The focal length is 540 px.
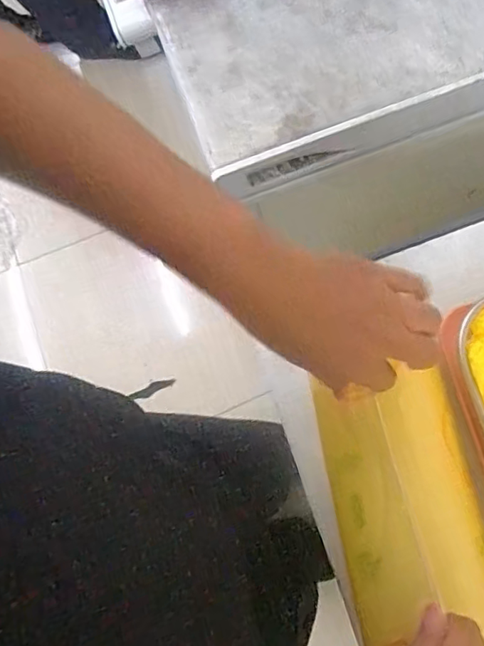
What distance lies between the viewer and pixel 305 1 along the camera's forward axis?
2.057 ft

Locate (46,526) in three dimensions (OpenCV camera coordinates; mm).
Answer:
(-182, 201, 609)

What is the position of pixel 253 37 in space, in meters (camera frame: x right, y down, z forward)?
(0.020, -0.333, 0.629)

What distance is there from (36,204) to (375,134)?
1.26m

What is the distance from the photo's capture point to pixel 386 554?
34.5 cm

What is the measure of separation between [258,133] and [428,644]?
0.50 m

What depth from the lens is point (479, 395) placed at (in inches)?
15.38

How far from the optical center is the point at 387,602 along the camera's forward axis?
334mm

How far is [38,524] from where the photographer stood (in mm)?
606

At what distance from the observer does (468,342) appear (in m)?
0.41

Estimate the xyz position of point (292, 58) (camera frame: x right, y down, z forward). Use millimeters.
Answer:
(63, -303, 610)

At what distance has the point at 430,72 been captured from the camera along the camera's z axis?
22.19 inches

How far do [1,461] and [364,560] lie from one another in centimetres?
41.1

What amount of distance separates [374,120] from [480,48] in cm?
14.7

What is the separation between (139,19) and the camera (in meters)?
0.72

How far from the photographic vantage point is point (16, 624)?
21.11 inches

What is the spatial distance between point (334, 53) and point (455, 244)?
0.890 ft
